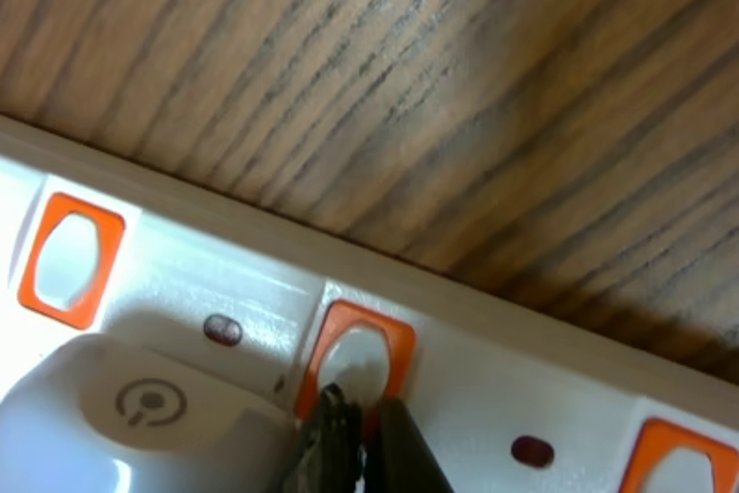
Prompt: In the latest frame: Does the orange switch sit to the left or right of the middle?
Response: left

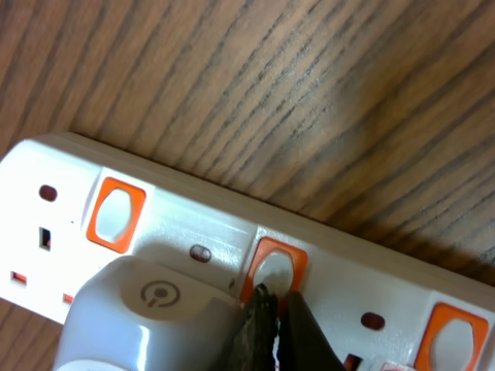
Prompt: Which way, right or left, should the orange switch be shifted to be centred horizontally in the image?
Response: right

